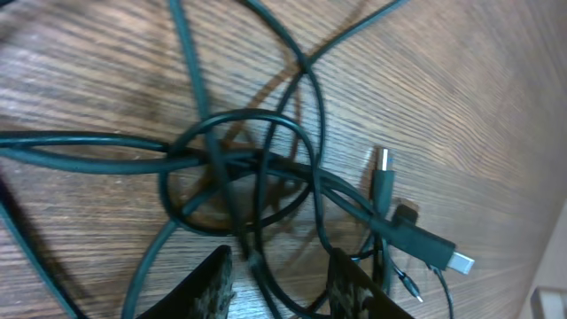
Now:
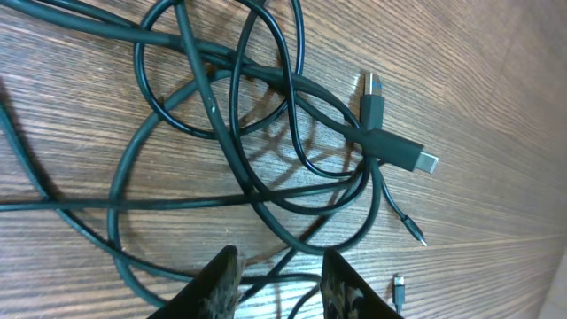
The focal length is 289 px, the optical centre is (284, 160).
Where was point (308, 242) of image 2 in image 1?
[316, 311]
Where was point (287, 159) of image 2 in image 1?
[300, 239]
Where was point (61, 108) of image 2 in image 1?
[75, 228]
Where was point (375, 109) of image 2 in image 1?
[387, 184]
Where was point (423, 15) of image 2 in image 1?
[430, 85]
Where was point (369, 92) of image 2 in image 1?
[383, 168]
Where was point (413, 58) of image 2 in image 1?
[419, 126]
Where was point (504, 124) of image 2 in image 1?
[493, 172]
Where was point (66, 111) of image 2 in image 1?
[79, 229]
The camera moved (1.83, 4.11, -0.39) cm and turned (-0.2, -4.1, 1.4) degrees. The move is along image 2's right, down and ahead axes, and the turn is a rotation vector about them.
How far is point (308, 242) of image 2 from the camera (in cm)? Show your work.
Match in image 1: (316, 311)
Lens distortion: small
Corrected for the turn = (316, 311) rotated by (0.2, 4.1, -1.4) degrees = (341, 310)
Parallax in y = 310 − 242 = 68 px
Pixels from centre = 310 − 160 = 150 px
Depth = (focal length × move down − pixels from centre × move ahead) ÷ parallax = (289 × 4.11 − 150 × (-0.39)) ÷ 68 = (1187.79 − (-58.5)) ÷ 68 = 1246.29 ÷ 68 = 18.3 cm
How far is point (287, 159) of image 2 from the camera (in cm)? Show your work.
Match in image 1: (300, 239)
Lens distortion: small
Corrected for the turn = (300, 239) rotated by (0.2, 4.1, -1.4) degrees = (323, 238)
Parallax in y = 238 − 159 = 79 px
Pixels from centre = 238 − 160 = 78 px
Depth = (focal length × move down − pixels from centre × move ahead) ÷ parallax = (289 × 4.11 − 78 × (-0.39)) ÷ 79 = (1187.79 − (-30.42)) ÷ 79 = 1218.21 ÷ 79 = 15.4 cm
